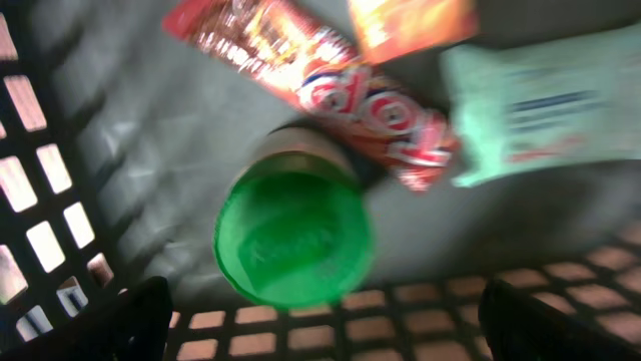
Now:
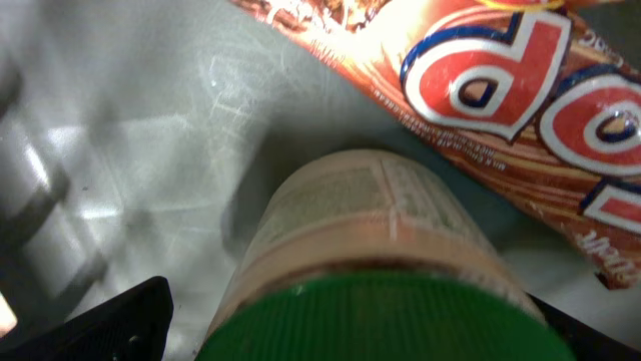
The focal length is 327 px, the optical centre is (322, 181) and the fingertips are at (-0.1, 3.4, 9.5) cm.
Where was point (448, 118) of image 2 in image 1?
[325, 111]
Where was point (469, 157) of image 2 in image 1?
[339, 130]
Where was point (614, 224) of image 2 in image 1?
[400, 157]
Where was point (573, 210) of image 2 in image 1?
[382, 152]
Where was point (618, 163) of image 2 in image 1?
[397, 129]
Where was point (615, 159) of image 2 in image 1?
[396, 127]
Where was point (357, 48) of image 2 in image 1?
[280, 82]
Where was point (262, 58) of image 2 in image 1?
[236, 88]
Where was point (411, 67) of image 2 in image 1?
[305, 89]
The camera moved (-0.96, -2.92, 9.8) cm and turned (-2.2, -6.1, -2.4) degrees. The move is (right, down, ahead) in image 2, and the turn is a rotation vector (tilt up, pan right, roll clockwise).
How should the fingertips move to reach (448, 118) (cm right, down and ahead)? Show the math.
Match in image 1: (325, 111)
Lens distortion: small
Corrected for the turn = (325, 111) rotated by (2.2, 6.1, 2.4) degrees = (363, 98)
Shift in x = 363 - 448 = -85 px
Pixels from centre = 363 - 322 = 41 px
Depth = (focal length * move right - pixels from centre * move ahead) / shift = (327 * (-0.96) - 41 * 9.8) / (-85) = (-313.92 - 401.8) / (-85) = -715.72 / (-85) = 8.4 cm
Right of the camera = (x - centre x) * depth / focal length = (448 - 322) * 8.4 / 327 = 3.2 cm
Down from the camera = (y - centre y) * depth / focal length = (118 - 181) * 8.4 / 327 = -1.6 cm
From the fingertips = (right, down, depth) - fingertips = (3.2, -1.6, 8.4) - (-0.1, 3.4, 9.5) = (3.3, -5.0, -1.1) cm
Between the fingers? no
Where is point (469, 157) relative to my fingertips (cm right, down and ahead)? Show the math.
Match in image 1: (339, 130)
Lens distortion: small
Corrected for the turn = (339, 130) rotated by (2.2, 6.1, 2.4) degrees = (377, 118)
Shift in x = 377 - 469 = -92 px
Pixels from centre = 377 - 322 = 55 px
Depth = (focal length * move right - pixels from centre * move ahead) / shift = (327 * (-0.96) - 55 * 9.8) / (-92) = (-313.92 - 539) / (-92) = -852.92 / (-92) = 9.3 cm
Right of the camera = (x - centre x) * depth / focal length = (469 - 322) * 9.3 / 327 = 4.2 cm
Down from the camera = (y - centre y) * depth / focal length = (157 - 181) * 9.3 / 327 = -0.7 cm
From the fingertips = (right, down, depth) - fingertips = (4.2, -0.7, 9.3) - (-0.1, 3.4, 9.5) = (4.3, -4.1, -0.2) cm
Between the fingers? no
